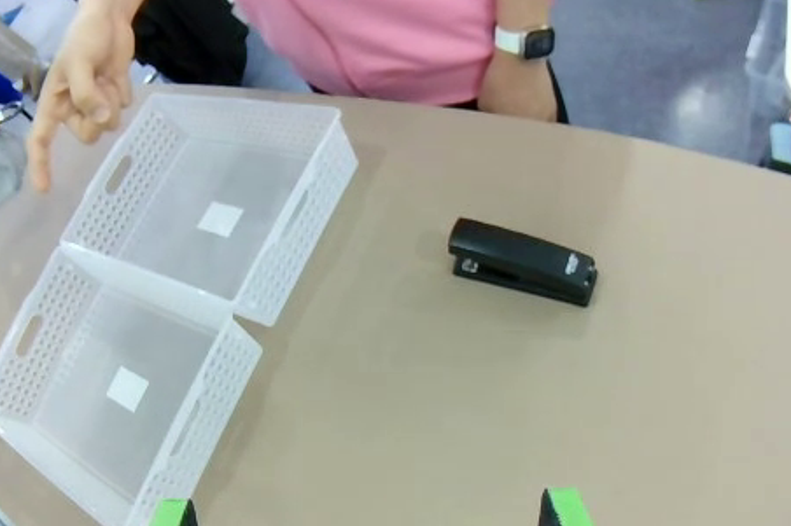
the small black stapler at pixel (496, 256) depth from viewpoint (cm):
47.5
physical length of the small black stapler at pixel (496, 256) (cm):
11.8
